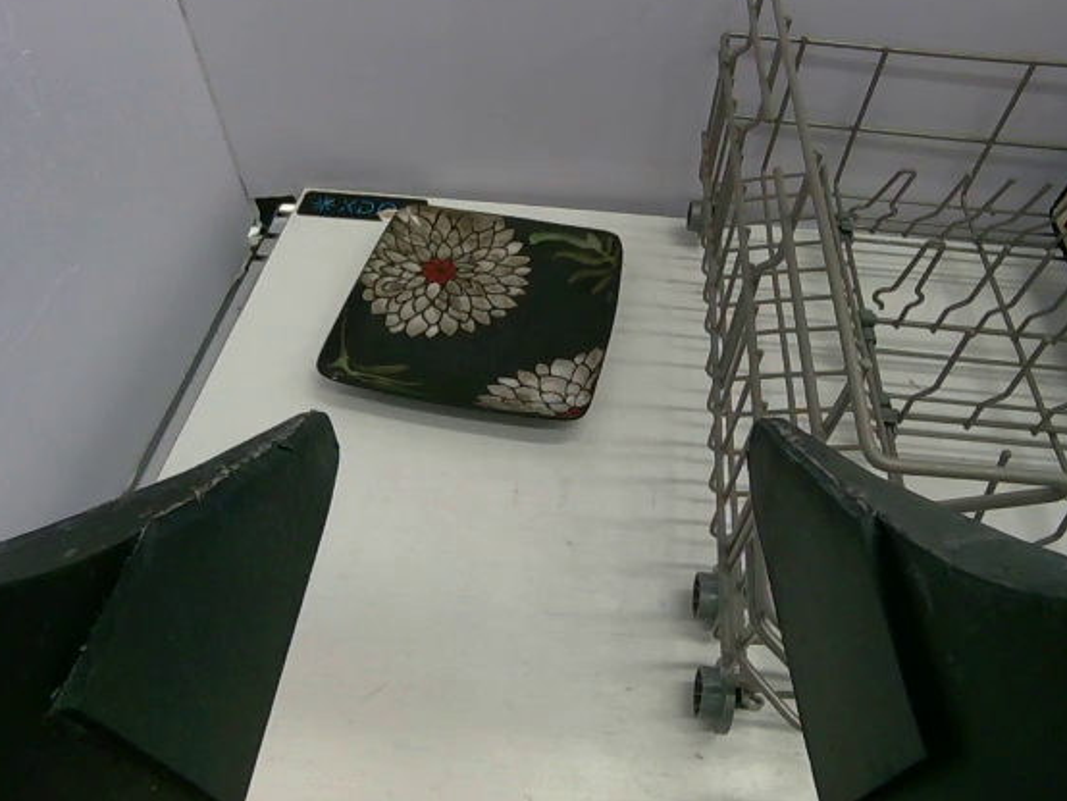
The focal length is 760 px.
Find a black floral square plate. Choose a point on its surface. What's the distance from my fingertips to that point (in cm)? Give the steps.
Where the fingertips would meet: pixel (537, 433), depth ≈ 14.9 cm
Black floral square plate: pixel (474, 310), depth ≈ 57.1 cm
Ahead = object depth - fingertip depth = 57.1 - 14.9 = 42.2 cm
Right of the fingertips ≈ -6.3 cm
Down from the fingertips ≈ -4.5 cm
Straight-line distance = √(ahead² + right² + down²) = √(42.2² + (-6.3)² + (-4.5)²) = 42.9 cm
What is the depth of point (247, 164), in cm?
65.7
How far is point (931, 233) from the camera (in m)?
0.647
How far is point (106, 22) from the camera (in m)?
0.463
